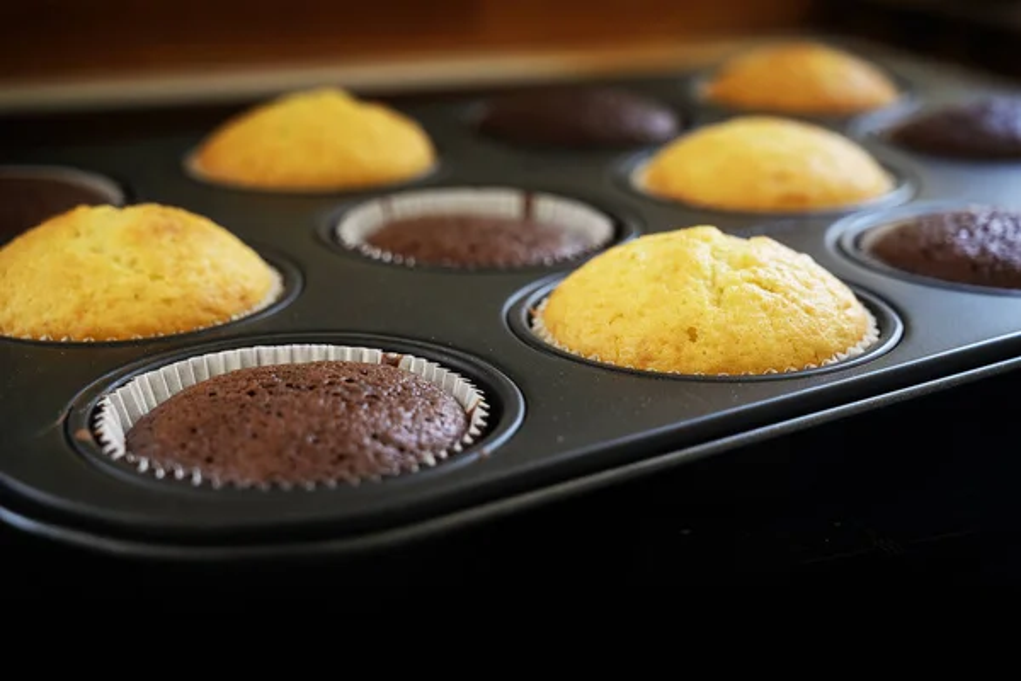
The estimated distance from the point at column 438, row 203 to the paper cupcake liner at column 228, row 361 is 12.3 centimetres.
A string stretched from the point at column 361, row 434 to the vanilla cupcake at column 707, row 309 would measure 7.8 centimetres.
Of the point at column 266, row 186 and the vanilla cupcake at column 707, row 309, the one in front from the camera's view is the vanilla cupcake at column 707, row 309.
Measured from the camera, the point at column 599, row 508 is 29.8 centimetres away.
Given the point at column 438, row 203 and the point at column 361, row 434, the farther one from the lens is the point at column 438, row 203.
